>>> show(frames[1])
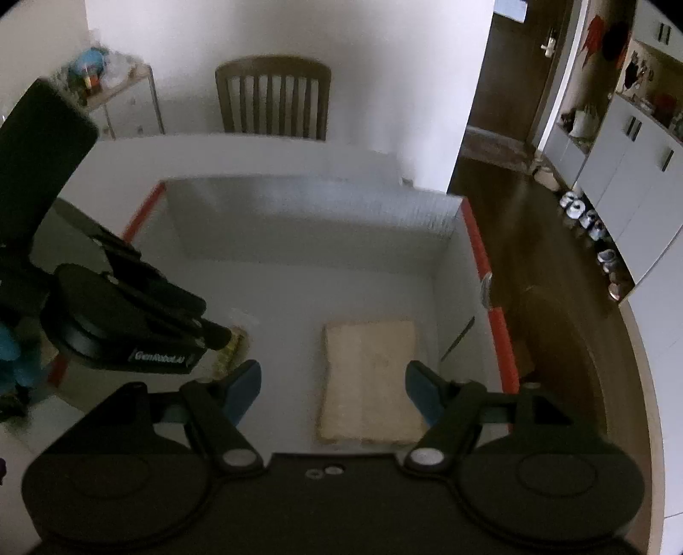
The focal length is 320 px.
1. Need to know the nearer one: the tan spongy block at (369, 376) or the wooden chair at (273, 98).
The tan spongy block.
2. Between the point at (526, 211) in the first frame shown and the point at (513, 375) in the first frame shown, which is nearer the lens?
The point at (513, 375) in the first frame shown.
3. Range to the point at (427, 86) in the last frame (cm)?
Approx. 87 centimeters.
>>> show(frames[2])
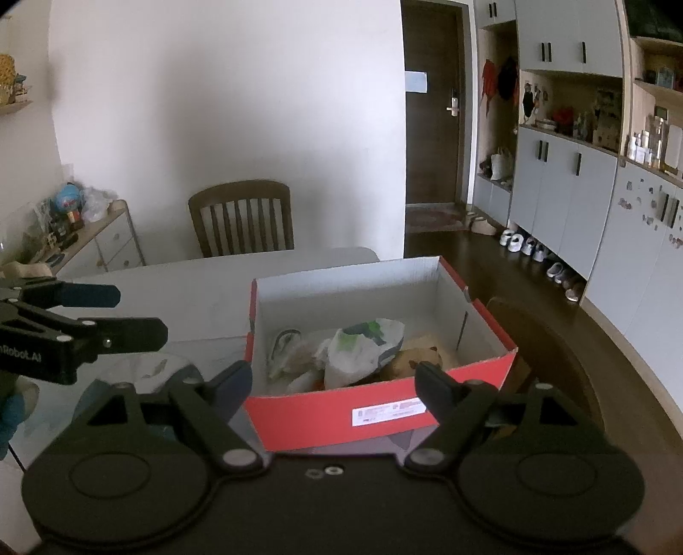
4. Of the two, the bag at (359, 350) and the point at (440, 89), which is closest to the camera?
The bag at (359, 350).
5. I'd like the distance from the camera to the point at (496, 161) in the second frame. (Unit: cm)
Approx. 219 centimeters.
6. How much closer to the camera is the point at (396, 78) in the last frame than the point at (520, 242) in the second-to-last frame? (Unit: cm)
48 centimeters.
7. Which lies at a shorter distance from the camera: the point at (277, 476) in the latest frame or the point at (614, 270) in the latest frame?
The point at (277, 476) in the latest frame.
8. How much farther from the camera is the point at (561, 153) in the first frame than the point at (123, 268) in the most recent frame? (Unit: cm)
71 centimeters.
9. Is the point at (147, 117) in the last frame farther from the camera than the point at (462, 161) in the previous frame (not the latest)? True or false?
False.
